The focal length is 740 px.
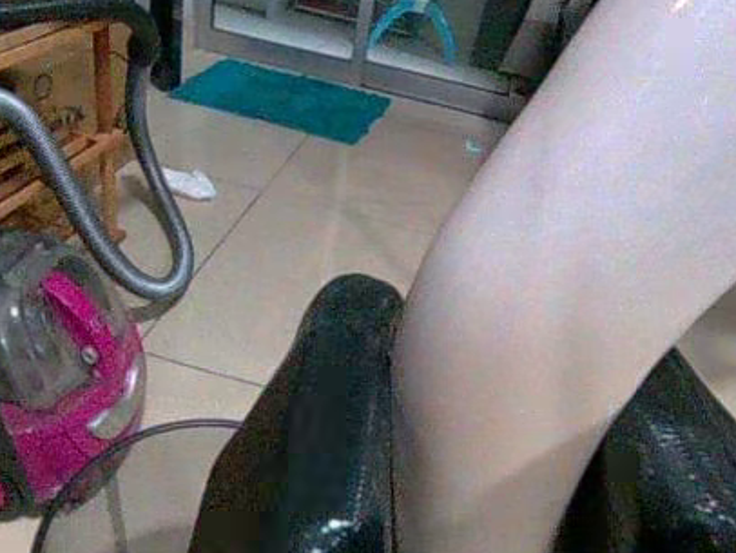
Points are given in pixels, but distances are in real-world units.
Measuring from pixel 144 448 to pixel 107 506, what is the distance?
60mm

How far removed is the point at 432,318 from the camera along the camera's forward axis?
2.55 inches

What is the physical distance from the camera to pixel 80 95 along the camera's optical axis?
1058 mm

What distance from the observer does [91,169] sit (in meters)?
1.034

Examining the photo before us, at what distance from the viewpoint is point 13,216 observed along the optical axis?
2.951 ft

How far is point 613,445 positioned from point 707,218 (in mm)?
21

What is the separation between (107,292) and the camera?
0.850 metres

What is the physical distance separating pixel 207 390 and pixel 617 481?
3.172 ft

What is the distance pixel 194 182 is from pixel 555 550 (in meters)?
1.363

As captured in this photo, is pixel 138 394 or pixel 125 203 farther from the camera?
pixel 125 203

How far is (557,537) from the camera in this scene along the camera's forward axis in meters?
0.069

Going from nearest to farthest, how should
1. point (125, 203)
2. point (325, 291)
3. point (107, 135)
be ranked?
point (325, 291), point (107, 135), point (125, 203)

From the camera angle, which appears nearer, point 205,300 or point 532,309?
point 532,309

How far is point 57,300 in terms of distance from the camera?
779 mm

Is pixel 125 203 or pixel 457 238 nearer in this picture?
pixel 457 238

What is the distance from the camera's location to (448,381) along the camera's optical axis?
2.53 inches

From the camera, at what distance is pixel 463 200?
6.5 centimetres

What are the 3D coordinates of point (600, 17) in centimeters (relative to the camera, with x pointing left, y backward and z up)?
(-1.9, -5.8, 2.1)

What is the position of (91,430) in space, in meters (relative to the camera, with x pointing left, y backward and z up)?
(0.295, -0.804, -0.164)

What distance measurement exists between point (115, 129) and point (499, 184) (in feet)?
3.474

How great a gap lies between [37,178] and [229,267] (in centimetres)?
35.8

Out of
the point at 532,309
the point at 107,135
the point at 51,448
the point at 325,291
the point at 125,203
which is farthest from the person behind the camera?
the point at 125,203

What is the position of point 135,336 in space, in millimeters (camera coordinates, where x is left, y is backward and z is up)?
(275, -884, -70)
